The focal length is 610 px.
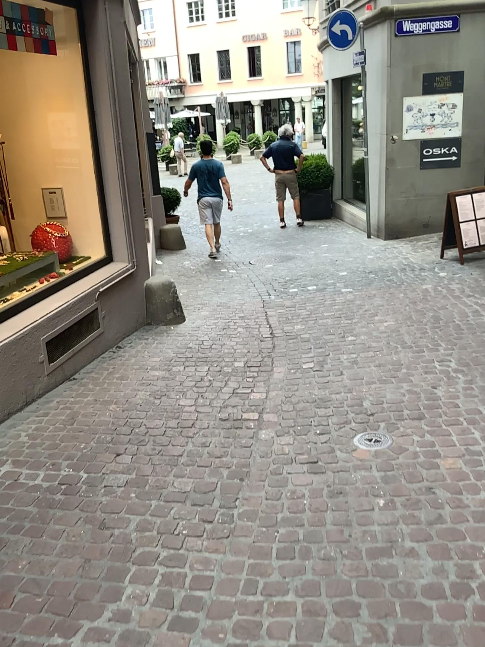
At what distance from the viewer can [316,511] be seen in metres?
2.73

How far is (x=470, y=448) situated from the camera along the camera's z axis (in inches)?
124

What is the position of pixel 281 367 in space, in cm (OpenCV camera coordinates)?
(29, 33, 452)

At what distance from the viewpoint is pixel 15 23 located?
388cm

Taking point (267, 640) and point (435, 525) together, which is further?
point (435, 525)

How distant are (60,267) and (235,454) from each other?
7.92 feet

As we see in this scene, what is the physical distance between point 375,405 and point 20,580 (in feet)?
7.36

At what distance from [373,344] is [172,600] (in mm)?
2958

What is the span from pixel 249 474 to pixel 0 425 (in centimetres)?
157

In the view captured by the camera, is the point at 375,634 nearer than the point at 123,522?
Yes

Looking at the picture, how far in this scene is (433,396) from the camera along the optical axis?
151 inches

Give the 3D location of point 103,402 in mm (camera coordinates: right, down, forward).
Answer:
(-899, 510, 3979)

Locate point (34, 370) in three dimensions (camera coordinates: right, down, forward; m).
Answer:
(-1.34, 0.31, 3.96)

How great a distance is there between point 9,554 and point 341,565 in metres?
1.33

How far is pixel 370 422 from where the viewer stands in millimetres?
3561

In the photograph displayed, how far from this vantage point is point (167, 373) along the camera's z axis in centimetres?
449

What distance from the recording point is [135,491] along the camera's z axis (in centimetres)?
294

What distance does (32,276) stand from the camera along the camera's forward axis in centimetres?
459

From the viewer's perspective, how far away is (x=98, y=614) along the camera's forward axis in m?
2.18

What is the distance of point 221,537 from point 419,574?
801mm

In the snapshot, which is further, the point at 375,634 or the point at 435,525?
the point at 435,525
